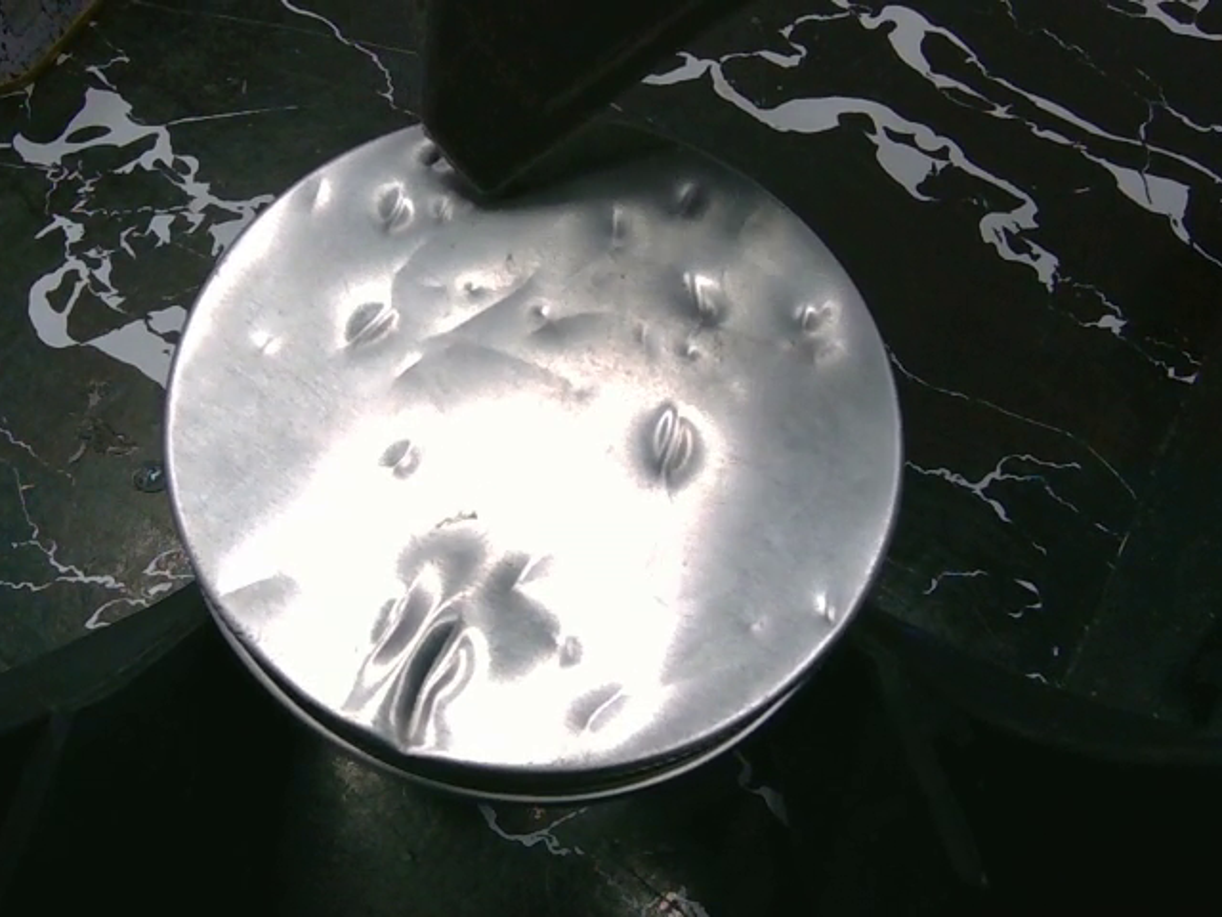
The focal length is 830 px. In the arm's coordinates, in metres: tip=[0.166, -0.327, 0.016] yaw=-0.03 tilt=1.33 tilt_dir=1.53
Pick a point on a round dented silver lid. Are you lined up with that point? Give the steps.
Round dented silver lid: at (533, 434)
Where the gripper would land, going straight down: (525, 564)
Error right in the image ~ -0.002 m
Error up in the image ~ -0.007 m (measured parallel to the ground, though from here the point appears above the landing spot)
Image right, in the arm's axes = (cos(yaw), sin(yaw)) = (cos(-0.03), sin(-0.03)) = (1.000, -0.030)
Image up, in the arm's axes = (-sin(yaw), cos(yaw)) = (0.030, 1.000)
Move = error right * image right + error up * image up = -0.002 * (1.000, -0.030) + (-0.007) * (0.030, 1.000) = (-0.002, -0.007) m
New position = tip + move = (0.166, -0.327) + (-0.002, -0.007) = (0.164, -0.334) m
Distance to move = sqrt((-0.002)**2 + (-0.007)**2) = 0.007 m
Lined up (within 0.02 m)? 0.007 < 0.02, so yes
